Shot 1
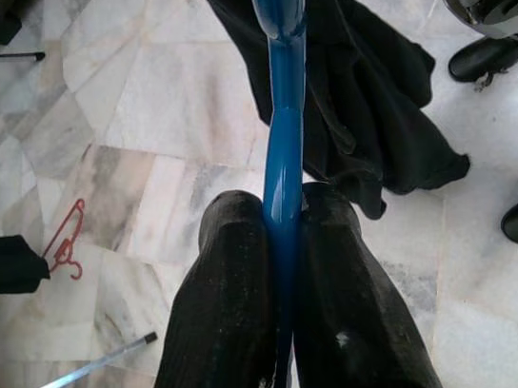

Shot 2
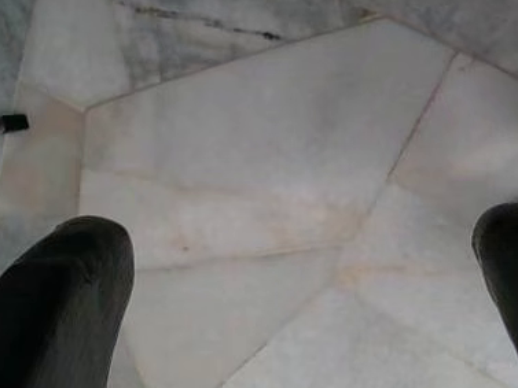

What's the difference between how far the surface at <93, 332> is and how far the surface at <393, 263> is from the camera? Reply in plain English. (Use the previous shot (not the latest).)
Just about 36.6 centimetres.
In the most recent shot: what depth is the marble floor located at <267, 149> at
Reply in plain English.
About 67.1 centimetres from the camera.
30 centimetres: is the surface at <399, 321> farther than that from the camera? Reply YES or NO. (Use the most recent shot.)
YES
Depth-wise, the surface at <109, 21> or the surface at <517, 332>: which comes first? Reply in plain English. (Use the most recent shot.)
I'd say the surface at <517, 332>.
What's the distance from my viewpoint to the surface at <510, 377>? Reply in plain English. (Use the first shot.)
Roughly 65.6 centimetres.
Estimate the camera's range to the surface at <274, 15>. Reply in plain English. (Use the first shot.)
Estimated at 8.3 centimetres.
